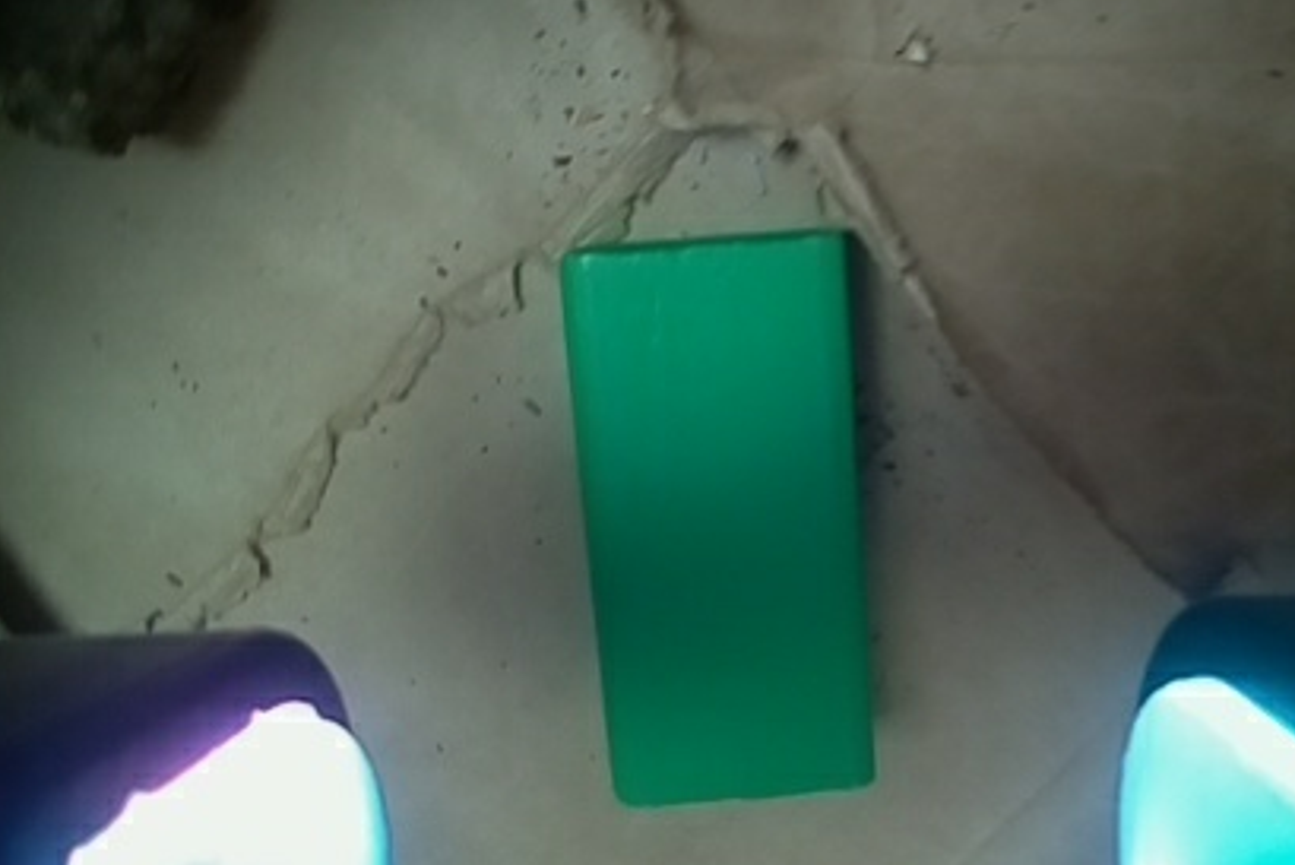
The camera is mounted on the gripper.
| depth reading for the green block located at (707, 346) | 10.7 centimeters |
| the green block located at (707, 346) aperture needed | 2.8 centimeters |
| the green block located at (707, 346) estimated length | 5.9 centimeters |
